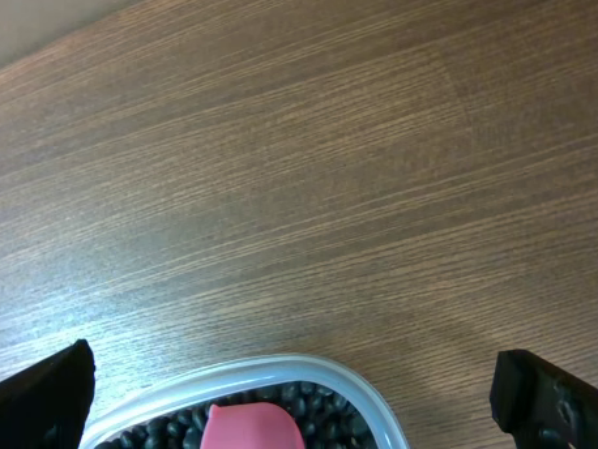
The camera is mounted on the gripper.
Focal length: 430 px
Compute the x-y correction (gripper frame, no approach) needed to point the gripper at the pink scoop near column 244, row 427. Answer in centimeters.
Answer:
Go 2.4 centimeters to the left and 9.1 centimeters down.
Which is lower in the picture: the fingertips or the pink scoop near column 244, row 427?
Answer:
In the picture, the pink scoop near column 244, row 427 appears lower than the fingertips.
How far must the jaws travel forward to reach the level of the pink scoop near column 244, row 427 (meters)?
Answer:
About 0.057 meters along the axis.
